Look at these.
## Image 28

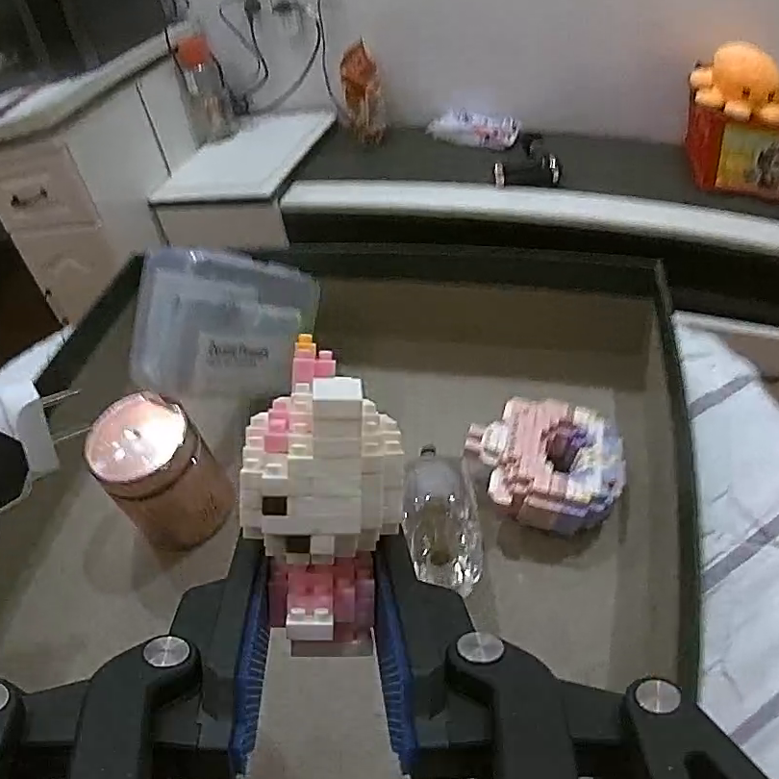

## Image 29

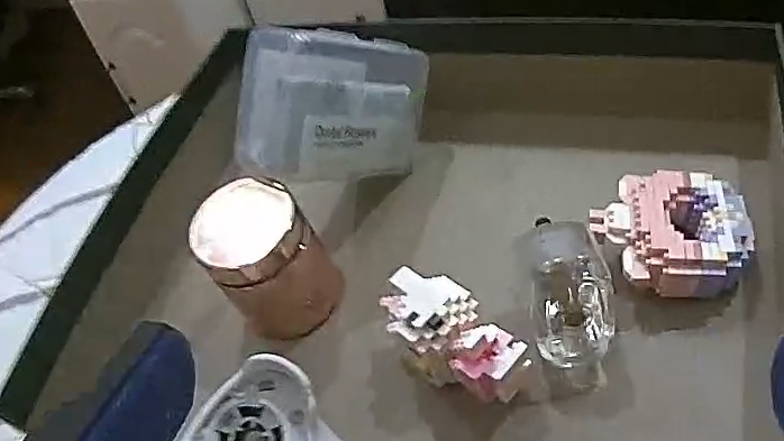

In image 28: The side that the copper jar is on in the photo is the left.
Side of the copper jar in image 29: left.
